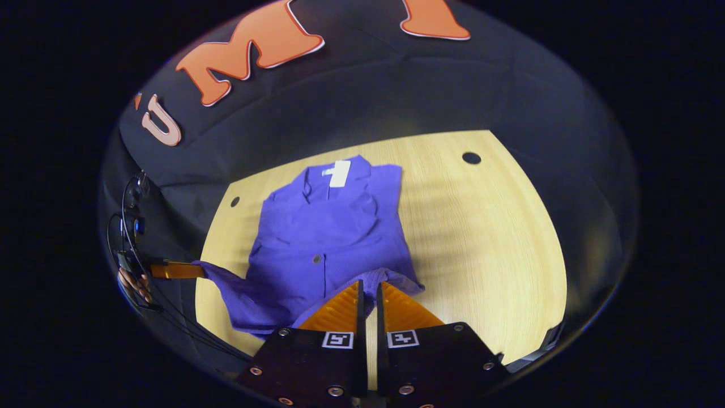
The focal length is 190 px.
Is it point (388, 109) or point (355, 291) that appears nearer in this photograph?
point (355, 291)

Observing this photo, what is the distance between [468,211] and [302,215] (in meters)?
0.374

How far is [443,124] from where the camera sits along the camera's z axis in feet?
1.546

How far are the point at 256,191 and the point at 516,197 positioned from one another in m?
0.812

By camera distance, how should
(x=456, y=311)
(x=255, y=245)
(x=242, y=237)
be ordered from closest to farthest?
1. (x=456, y=311)
2. (x=255, y=245)
3. (x=242, y=237)

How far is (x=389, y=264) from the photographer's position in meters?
0.308

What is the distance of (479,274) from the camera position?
0.257 metres

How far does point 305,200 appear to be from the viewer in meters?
0.453

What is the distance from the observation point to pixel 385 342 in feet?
0.204

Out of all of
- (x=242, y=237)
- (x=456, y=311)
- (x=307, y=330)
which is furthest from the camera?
(x=242, y=237)

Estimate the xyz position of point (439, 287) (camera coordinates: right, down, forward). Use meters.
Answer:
(0.131, 0.154, 0.267)

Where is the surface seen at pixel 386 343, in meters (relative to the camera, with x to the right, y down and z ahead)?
(0.010, 0.070, 0.061)

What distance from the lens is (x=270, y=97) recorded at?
0.319m

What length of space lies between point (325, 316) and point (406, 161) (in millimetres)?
467

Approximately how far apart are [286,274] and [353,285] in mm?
270

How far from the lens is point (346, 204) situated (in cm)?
41.2

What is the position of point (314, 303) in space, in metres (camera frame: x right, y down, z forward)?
(-0.091, 0.200, 0.287)

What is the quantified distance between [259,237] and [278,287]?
16.4 centimetres

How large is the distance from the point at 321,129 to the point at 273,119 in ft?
0.479

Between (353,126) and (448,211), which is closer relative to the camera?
(448,211)

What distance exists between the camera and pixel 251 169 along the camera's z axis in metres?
0.603

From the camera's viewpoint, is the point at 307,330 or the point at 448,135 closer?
the point at 307,330

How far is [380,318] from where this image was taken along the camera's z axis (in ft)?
0.301
